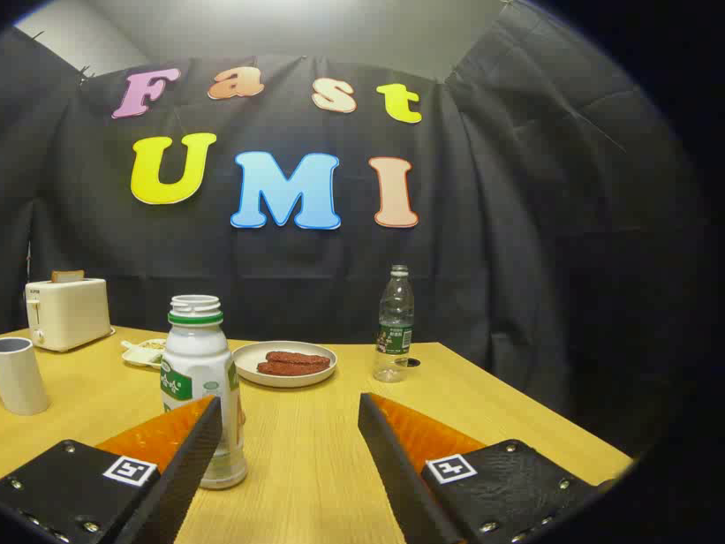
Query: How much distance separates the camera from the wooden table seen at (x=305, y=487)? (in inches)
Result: 7.1 in.
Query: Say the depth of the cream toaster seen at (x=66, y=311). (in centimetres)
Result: I'd estimate 33.7 cm.
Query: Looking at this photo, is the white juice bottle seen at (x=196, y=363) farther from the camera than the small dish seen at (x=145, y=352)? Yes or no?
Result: No.
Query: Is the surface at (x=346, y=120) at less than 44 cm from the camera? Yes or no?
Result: No.
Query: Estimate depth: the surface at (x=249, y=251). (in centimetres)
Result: Depth: 80.1 cm.
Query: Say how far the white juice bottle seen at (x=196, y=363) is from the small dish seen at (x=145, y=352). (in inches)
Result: They're about 15.5 in apart.
